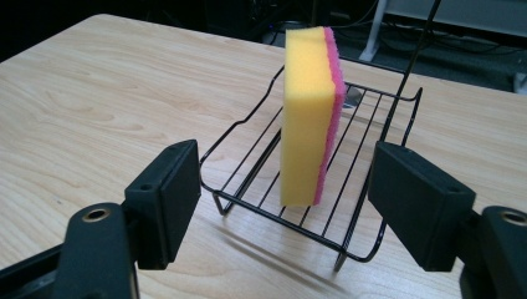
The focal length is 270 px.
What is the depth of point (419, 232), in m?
0.076
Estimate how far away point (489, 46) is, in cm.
158.5
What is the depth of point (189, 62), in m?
0.423
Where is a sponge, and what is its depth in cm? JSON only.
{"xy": [313, 84], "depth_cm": 13.4}
